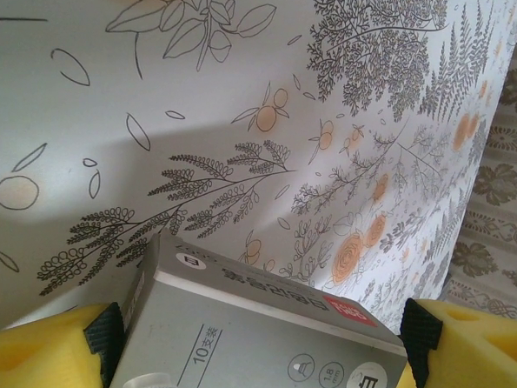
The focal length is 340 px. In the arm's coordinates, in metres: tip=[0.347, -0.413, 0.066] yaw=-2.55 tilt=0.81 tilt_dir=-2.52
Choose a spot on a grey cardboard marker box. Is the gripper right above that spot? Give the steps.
Grey cardboard marker box: pixel (236, 332)
Spot straight below the gripper: (262, 316)
Gap right in the picture ≈ -0.007 m
Gap up in the picture ≈ -0.002 m
Picture right, in the arm's axes = (cos(yaw), sin(yaw)) = (cos(-2.55), sin(-2.55)) = (-0.830, -0.558)
Picture up, in the arm's axes = (-sin(yaw), cos(yaw)) = (0.558, -0.830)
Move = gap right × picture right + gap up × picture up = -0.007 × (-0.830, -0.558) + (-0.002) × (0.558, -0.830) = (0.005, 0.006) m
Goal = tip + move = (0.347, -0.413) + (0.005, 0.006) = (0.352, -0.407) m
Length of the move = √(0.005² + 0.006²) = 0.008 m
Lined up (within 0.02 m)? 0.008 < 0.02, so yes
